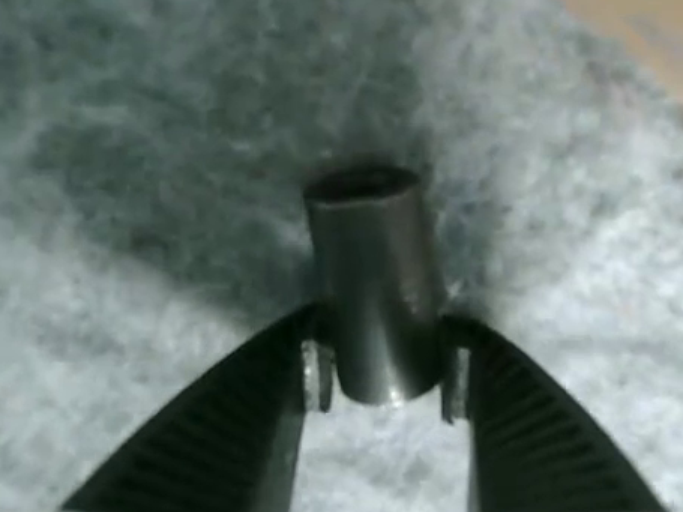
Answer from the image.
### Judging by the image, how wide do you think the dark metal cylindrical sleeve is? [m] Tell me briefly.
0.018 m or so.

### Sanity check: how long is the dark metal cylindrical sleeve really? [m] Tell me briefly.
I'd guess 0.037 m.

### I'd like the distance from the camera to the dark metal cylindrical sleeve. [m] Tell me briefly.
About 0.099 m from the camera.

